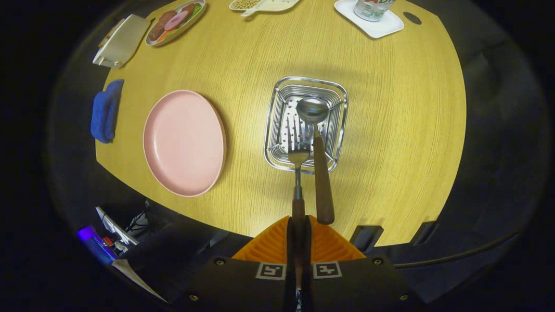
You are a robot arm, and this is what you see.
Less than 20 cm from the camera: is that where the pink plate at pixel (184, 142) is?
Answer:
no
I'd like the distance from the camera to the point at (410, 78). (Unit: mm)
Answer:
That's 200 mm.
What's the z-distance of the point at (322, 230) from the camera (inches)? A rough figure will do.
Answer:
Its depth is about 4 in.
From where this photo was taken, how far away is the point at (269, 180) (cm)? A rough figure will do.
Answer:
27 cm.
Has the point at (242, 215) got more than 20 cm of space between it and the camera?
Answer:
yes
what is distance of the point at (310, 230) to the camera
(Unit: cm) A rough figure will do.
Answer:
Approximately 11 cm.
